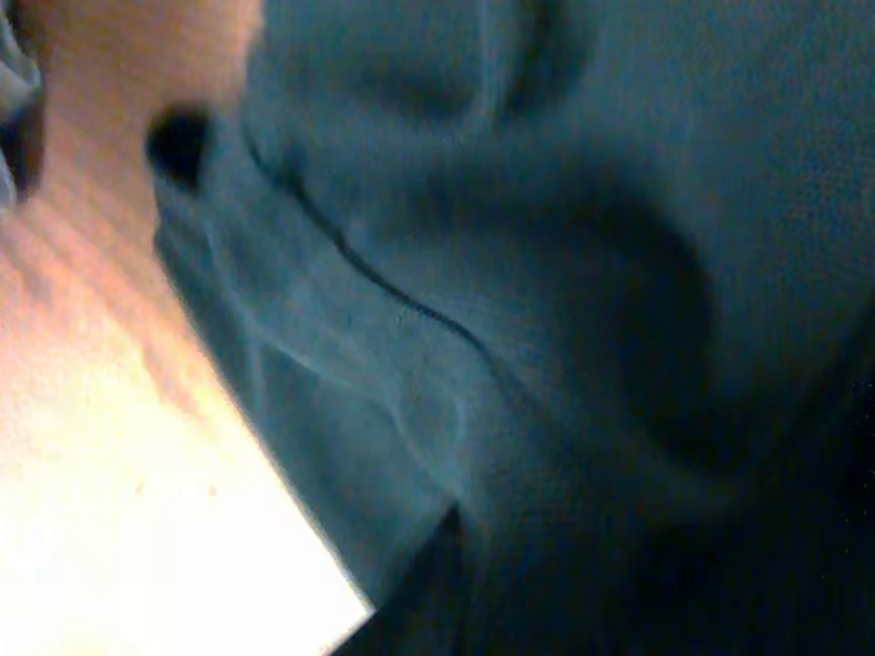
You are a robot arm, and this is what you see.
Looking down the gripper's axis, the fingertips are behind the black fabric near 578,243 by 4.9 centimetres.
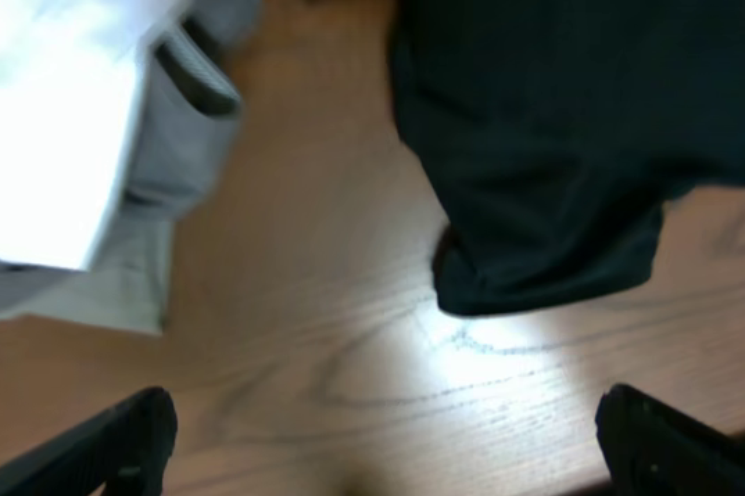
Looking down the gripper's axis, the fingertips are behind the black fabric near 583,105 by 22.1 centimetres.
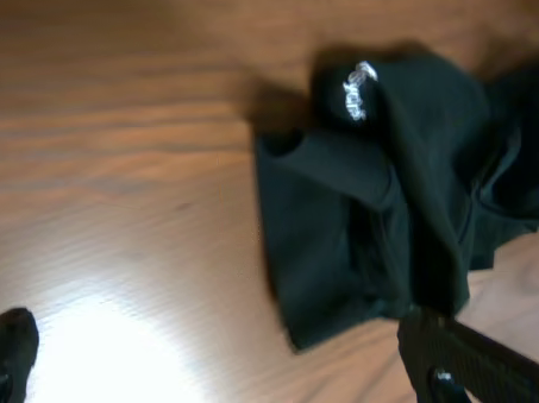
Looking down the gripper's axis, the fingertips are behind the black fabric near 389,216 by 15.7 centimetres.
